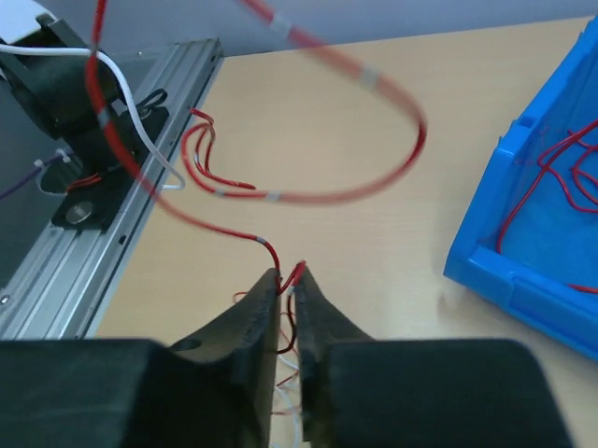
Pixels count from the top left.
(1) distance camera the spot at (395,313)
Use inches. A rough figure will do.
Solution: That's 11 inches.
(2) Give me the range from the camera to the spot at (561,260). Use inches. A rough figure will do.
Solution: It's roughly 10 inches from the lens.
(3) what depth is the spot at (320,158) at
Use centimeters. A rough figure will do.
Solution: Depth: 38 centimeters.
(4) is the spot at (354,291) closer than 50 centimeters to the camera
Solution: Yep.
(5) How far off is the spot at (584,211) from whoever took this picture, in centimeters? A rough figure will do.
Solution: Estimated at 28 centimeters.
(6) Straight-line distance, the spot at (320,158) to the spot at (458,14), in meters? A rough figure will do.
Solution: Best guess: 0.34 meters.
